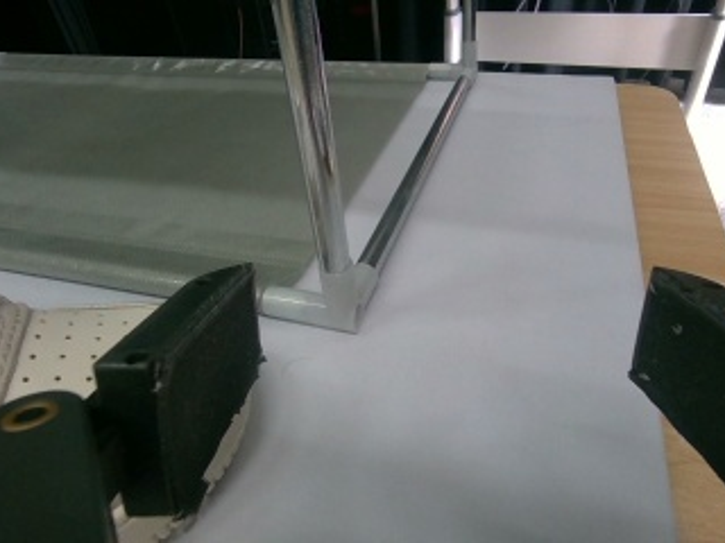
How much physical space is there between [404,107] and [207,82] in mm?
171

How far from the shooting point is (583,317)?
17.2 cm

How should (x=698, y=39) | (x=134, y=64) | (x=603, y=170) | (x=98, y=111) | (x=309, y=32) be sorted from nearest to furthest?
(x=309, y=32)
(x=603, y=170)
(x=98, y=111)
(x=134, y=64)
(x=698, y=39)

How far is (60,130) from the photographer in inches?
13.73

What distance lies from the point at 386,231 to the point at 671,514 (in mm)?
142

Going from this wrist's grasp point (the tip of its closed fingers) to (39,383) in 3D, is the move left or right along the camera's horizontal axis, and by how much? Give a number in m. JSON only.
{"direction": "left", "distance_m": 0.091}

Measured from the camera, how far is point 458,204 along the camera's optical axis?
237 millimetres

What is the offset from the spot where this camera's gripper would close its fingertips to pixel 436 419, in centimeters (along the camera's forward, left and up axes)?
(3.4, -0.5, -3.8)

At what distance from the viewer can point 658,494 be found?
0.398 ft

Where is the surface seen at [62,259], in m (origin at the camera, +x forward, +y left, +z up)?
(0.216, 0.126, 0.005)

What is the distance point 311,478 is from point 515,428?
0.060 m

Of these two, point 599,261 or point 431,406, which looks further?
point 599,261

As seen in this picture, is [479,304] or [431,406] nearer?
[431,406]

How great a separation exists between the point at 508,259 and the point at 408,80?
0.221 m

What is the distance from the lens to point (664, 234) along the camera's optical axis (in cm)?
22.1

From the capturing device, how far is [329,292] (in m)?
0.169

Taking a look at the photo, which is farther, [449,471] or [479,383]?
[479,383]

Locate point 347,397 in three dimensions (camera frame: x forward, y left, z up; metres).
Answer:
(0.155, 0.004, -0.039)

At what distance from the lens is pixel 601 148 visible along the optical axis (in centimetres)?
27.1

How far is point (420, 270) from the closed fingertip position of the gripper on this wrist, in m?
0.090

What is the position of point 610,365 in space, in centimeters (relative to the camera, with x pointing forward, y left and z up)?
(15.4, -8.1, -3.1)

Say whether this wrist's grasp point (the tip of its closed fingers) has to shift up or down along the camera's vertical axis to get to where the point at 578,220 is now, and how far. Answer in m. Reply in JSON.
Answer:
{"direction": "up", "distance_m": 0.030}

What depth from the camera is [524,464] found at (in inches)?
5.17

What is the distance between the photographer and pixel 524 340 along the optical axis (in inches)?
6.54

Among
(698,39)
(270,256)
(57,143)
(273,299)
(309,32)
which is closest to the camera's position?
(309,32)

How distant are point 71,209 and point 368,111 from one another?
182 millimetres

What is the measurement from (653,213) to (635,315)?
0.091 m
